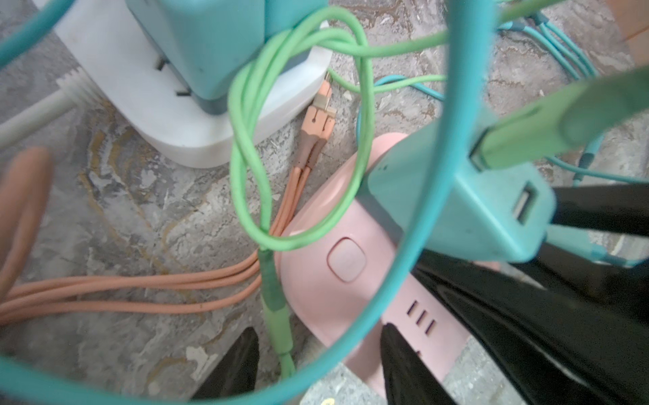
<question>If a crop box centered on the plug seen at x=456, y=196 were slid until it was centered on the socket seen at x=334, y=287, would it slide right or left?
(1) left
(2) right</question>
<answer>1</answer>
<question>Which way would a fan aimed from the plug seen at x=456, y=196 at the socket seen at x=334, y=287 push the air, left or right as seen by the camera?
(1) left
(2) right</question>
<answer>1</answer>
